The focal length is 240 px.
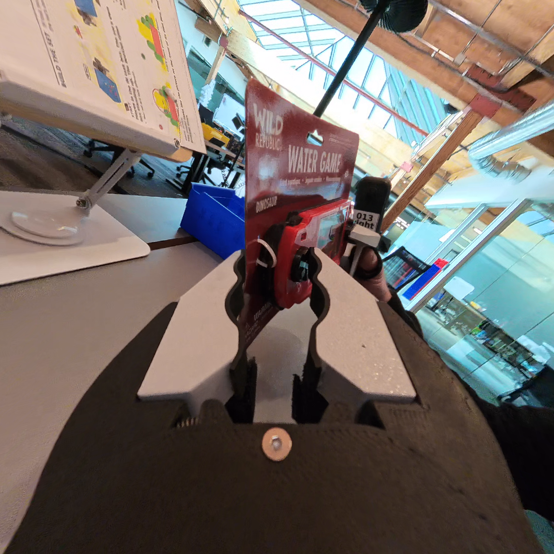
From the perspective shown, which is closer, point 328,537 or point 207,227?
point 328,537

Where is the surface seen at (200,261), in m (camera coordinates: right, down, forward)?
(-0.151, -0.030, 0.480)

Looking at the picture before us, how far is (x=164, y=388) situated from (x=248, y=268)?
0.077 metres

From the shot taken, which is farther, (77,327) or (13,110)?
(77,327)

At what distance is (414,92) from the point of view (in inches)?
175.08

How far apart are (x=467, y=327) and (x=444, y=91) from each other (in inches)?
142.55

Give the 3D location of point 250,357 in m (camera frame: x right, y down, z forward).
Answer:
(-0.038, 0.116, 0.348)

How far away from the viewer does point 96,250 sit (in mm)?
338

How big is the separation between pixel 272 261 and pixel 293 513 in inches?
4.29

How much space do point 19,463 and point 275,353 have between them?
28.1 centimetres

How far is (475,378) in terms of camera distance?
151.21 inches

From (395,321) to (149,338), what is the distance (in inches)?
3.25

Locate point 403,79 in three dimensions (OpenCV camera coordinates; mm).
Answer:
(2322, -3621, 4408)

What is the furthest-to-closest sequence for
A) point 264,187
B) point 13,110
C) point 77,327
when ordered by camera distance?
point 77,327
point 13,110
point 264,187

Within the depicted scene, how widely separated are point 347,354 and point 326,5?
200.05 inches

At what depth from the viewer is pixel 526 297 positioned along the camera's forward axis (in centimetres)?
270.2

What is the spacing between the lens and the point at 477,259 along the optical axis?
142.17 inches

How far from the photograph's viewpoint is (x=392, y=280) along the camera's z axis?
8.251 ft

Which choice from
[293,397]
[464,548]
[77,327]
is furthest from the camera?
[293,397]

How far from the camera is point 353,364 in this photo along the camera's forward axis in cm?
6.9

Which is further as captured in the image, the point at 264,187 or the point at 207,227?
the point at 207,227

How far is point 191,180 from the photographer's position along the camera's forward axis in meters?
3.077

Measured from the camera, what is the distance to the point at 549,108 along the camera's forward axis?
2198 millimetres
